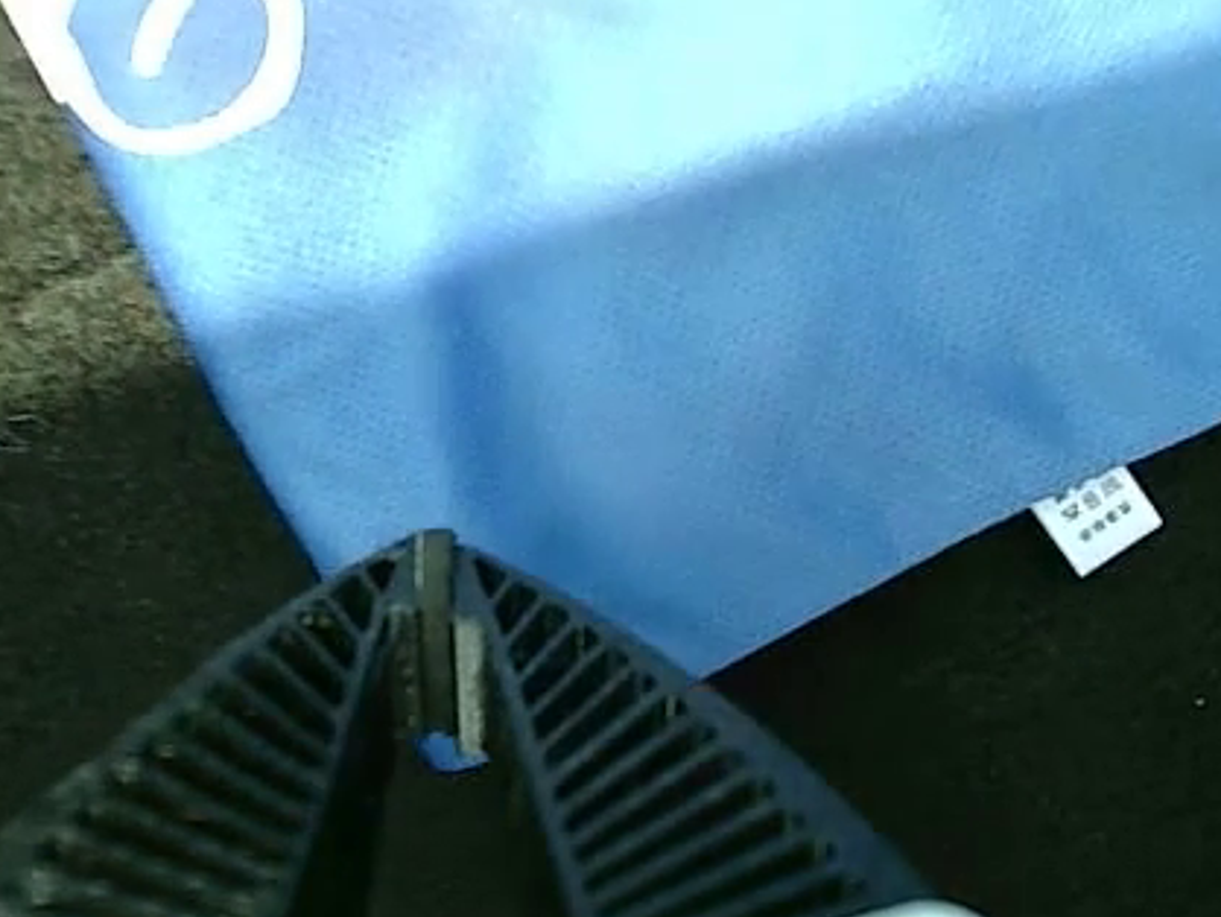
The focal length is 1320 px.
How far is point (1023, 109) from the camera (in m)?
0.178
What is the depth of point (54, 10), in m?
0.161
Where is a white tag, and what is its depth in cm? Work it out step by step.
Pixel: (1091, 521)
Endpoints: (1055, 544), (1140, 487)
Apparent span = √((1140 − 1055)² + (544 − 487)²) = 102 px
Real span ≈ 1.5 cm
Depth = focal length × real span ÷ apparent span = 1320 × 1.5 ÷ 102 = 19.4 cm
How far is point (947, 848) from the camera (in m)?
0.216
